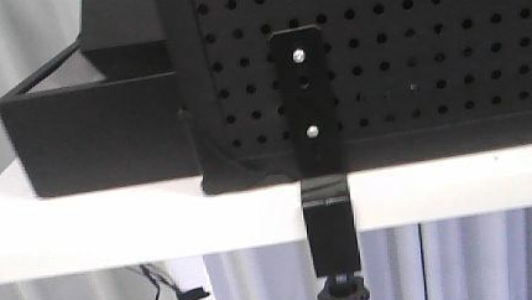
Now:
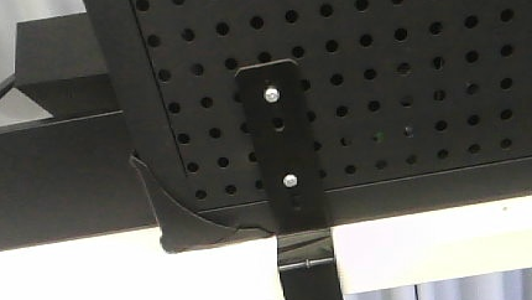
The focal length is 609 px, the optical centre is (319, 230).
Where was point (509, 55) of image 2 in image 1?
[497, 22]
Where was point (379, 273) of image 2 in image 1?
[387, 211]
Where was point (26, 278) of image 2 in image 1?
[87, 216]
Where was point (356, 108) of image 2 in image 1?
[370, 68]
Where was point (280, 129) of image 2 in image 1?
[305, 86]
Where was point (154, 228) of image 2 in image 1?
[195, 177]
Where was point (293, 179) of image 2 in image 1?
[315, 130]
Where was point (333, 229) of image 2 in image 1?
[348, 176]
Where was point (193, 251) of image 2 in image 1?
[229, 194]
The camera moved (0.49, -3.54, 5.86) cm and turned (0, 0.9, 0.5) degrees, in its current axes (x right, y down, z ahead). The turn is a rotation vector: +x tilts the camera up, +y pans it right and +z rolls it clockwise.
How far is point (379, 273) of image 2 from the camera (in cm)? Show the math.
Match in image 1: (387, 211)
Lens distortion: small
With the camera's turn undone = (387, 211) rotated by (0, -0.9, -0.5) degrees = (377, 210)
Parallax in y = 210 − 273 = -63 px
Pixels from centre = 210 − 230 = -20 px
Depth = (focal length × move down − pixels from centre × move ahead) / parallax = (609 × (-3.54) − (-20) × 5.86) / (-63) = (-2155.86 − (-117.2)) / (-63) = -2038.66 / (-63) = 32.4 cm
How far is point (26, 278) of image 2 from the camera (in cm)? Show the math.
Match in image 1: (87, 216)
Lens distortion: small
With the camera's turn undone = (87, 216) rotated by (0, -0.9, -0.5) degrees = (76, 218)
Parallax in y = 218 − 278 = -60 px
Pixels from centre = 218 − 230 = -12 px
Depth = (focal length × move down − pixels from centre × move ahead) / parallax = (609 × (-3.54) − (-12) × 5.86) / (-60) = (-2155.86 − (-70.32)) / (-60) = -2085.54 / (-60) = 34.8 cm
